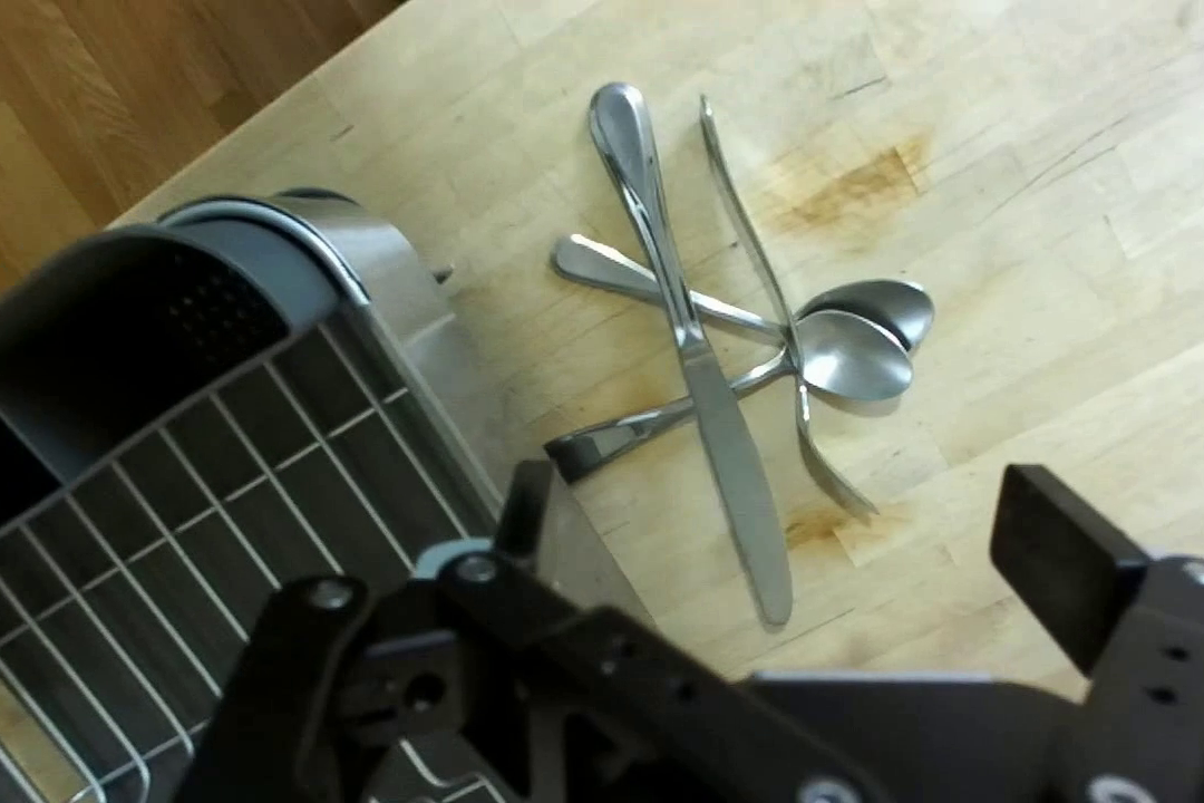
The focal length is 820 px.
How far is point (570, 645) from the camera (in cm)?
9.1
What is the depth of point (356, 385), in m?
0.348
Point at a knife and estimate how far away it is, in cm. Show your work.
Location: (619, 118)
Edges: (607, 84), (781, 623)
Size in pixels = √((781 − 607)² + (623 − 84)²) = 566 px
True size ≈ 26.5 cm
Distance from the camera = focal length × true size ÷ size in pixels = 820 × 26.5 ÷ 566 = 38.4 cm
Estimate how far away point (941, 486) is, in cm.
37.9
